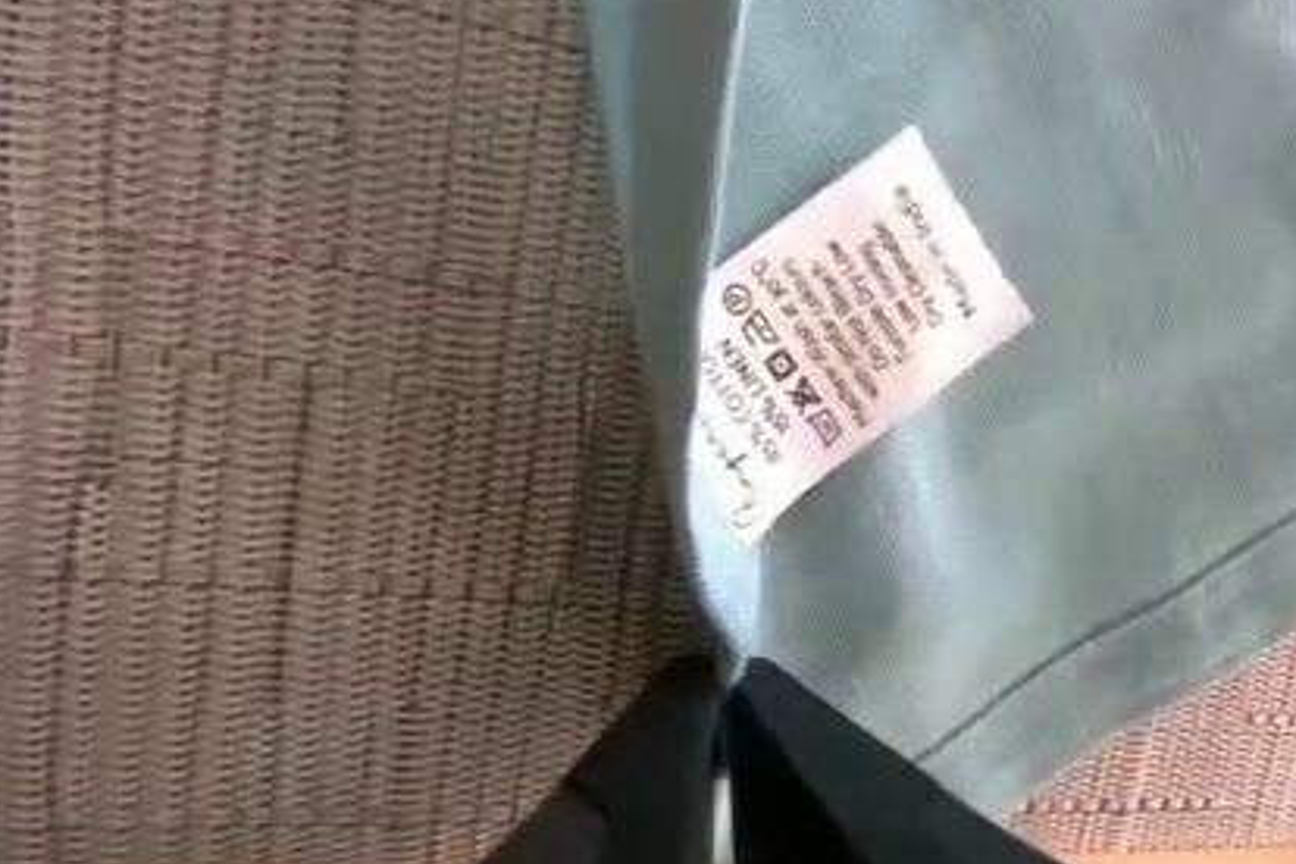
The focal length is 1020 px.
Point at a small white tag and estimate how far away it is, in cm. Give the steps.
Pixel: (862, 302)
Edges: (692, 438), (969, 219)
Size in the image = sqrt((969 - 692)^2 + (438 - 219)^2) = 353 px
Actual size ≈ 4.1 cm
Depth = focal length * actual size / size in the image = 1020 * 4.1 / 353 = 11.8 cm
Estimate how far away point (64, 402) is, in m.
0.092
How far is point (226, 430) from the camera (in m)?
0.098
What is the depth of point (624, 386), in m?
0.110
